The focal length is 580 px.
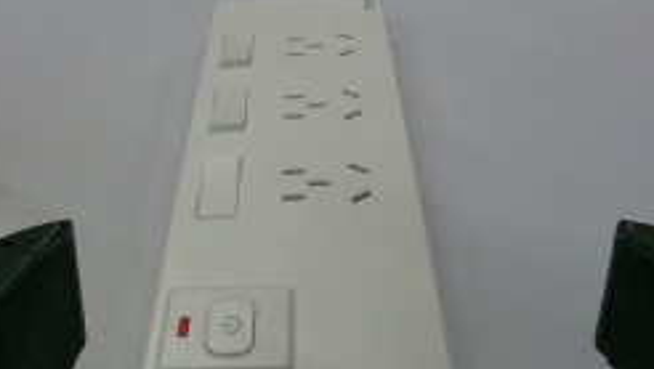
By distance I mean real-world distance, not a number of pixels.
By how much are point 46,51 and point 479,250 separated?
0.826 ft

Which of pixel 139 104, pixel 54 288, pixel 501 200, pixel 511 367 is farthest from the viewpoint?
pixel 139 104

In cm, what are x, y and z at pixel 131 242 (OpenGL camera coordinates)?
(-7.5, -2.2, -21.6)

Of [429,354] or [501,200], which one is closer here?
[429,354]

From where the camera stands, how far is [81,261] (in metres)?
0.21

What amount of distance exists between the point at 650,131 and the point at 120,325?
0.23 meters

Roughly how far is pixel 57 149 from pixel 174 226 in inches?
3.94

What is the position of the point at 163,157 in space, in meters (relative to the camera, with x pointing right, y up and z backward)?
(-0.072, 0.012, -0.249)

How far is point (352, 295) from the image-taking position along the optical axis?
0.562ft

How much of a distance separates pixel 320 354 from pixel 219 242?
0.167ft

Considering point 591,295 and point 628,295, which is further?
point 591,295

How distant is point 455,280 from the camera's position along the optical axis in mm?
205

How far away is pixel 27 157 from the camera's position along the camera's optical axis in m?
0.25

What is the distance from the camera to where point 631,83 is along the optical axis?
11.11 inches

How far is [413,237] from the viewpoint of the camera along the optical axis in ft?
0.61

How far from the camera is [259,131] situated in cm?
22.3

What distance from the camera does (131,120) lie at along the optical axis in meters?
0.27

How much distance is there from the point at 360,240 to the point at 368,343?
37 mm

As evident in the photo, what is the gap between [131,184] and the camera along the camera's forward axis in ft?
0.78

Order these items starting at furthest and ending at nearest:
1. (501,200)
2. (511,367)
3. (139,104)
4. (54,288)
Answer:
(139,104) > (501,200) > (511,367) > (54,288)

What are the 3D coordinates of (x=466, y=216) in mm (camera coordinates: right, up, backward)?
(53, -12, -225)

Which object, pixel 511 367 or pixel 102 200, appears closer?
pixel 511 367

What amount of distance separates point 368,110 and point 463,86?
73mm
